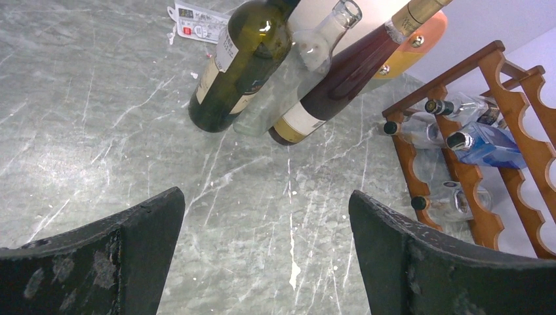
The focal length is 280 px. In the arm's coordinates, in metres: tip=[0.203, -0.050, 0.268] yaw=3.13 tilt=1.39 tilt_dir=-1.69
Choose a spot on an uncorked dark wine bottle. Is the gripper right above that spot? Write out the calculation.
Uncorked dark wine bottle: at (358, 62)
Where the gripper would land: (165, 255)
Offset right in the image ≈ 0.150 m
Offset up in the image ≈ 0.219 m
Image right, in the arm's axes = (cos(yaw), sin(yaw)) = (cos(3.13), sin(3.13)) = (-1.000, 0.012)
Image up, in the arm's axes = (-sin(yaw), cos(yaw)) = (-0.012, -1.000)
Move = offset right · image right + offset up · image up = 0.150 · (-1.000, 0.012) + 0.219 · (-0.012, -1.000) = (-0.153, -0.217) m
Target = tip + move = (0.203, -0.050) + (-0.153, -0.217) = (0.050, -0.267) m
Distance to move = √((-0.153)² + (-0.217)²) = 0.266 m
Lined up (within 0.02 m)? 0.266 ≥ 0.02, so no
